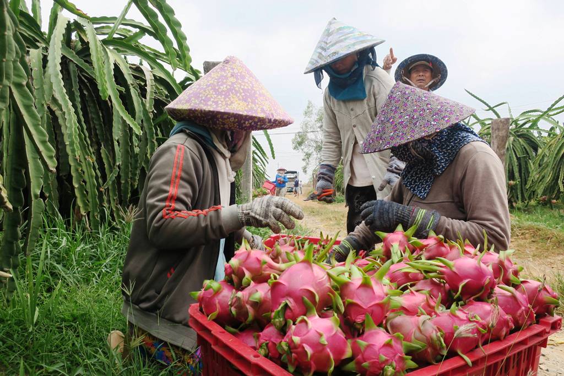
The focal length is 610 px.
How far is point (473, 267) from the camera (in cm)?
116.5
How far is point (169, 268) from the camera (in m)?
1.646
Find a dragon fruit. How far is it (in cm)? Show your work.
Location: (299, 289)
Edge pixels: (272, 323), (322, 267)
Size in pixels = √((322 − 272)² + (323 − 267)²) = 75 px
Actual size ≈ 13.5 cm
Depth = focal length × actual size / size in pixels = 610 × 13.5 / 75 = 109.8 cm
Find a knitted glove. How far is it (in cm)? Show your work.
Location: (398, 216)
Edge pixels: (361, 212), (438, 222)
Size in pixels = √((438 − 361)² + (222 − 212)²) = 78 px
Actual size ≈ 21.6 cm
Depth = focal length × actual size / size in pixels = 610 × 21.6 / 78 = 168.9 cm
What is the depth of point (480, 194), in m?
1.702
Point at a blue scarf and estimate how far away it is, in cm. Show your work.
Location: (432, 157)
Edge pixels: (402, 181), (468, 127)
Size in pixels = √((468 − 402)² + (181 − 127)²) = 85 px
Actual size ≈ 25.6 cm
Depth = focal length × actual size / size in pixels = 610 × 25.6 / 85 = 183.7 cm
